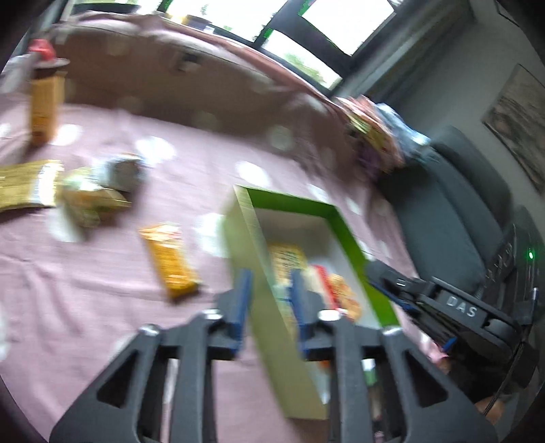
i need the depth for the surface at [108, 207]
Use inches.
7.3in

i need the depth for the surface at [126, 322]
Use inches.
5.5in

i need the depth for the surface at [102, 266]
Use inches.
6.1in

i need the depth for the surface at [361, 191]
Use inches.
27.3in

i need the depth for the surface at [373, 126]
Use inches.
24.9in

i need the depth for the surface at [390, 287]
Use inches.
5.6in

